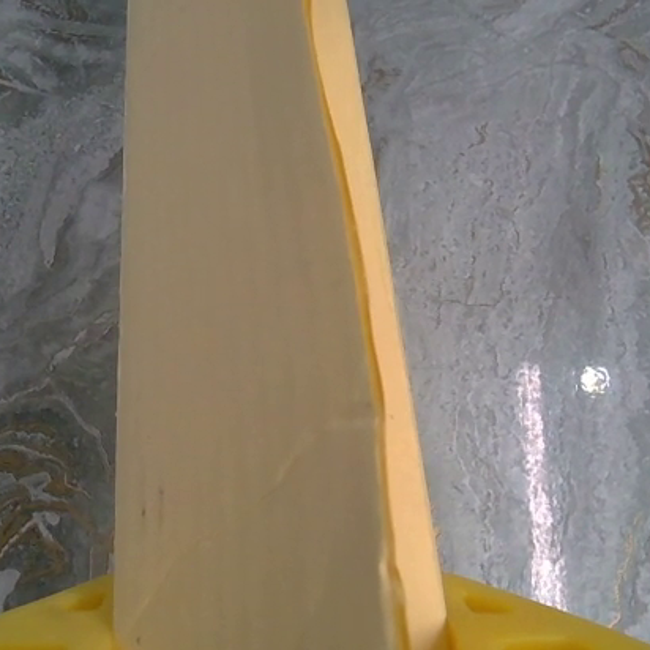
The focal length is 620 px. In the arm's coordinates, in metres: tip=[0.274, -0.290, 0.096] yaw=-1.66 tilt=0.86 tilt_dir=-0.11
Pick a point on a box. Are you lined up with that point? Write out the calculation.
Box: pixel (251, 379)
Where the gripper would land if lowered straight down: (283, 612)
Error right in the image ~ -0.005 m
Error up in the image ~ 0.026 m
Image right, in the arm's axes = (cos(yaw), sin(yaw)) = (cos(-1.66), sin(-1.66)) = (-0.089, -0.996)
Image up, in the arm's axes = (-sin(yaw), cos(yaw)) = (0.996, -0.089)
Move = error right * image right + error up * image up = -0.005 * (-0.089, -0.996) + 0.026 * (0.996, -0.089) = (0.026, 0.003) m
Target = tip + move = (0.274, -0.290) + (0.026, 0.003) = (0.300, -0.287) m
Length of the move = sqrt(0.026**2 + 0.003**2) = 0.026 m
Lined up (within 0.02 m)? 0.026 >= 0.02, so no
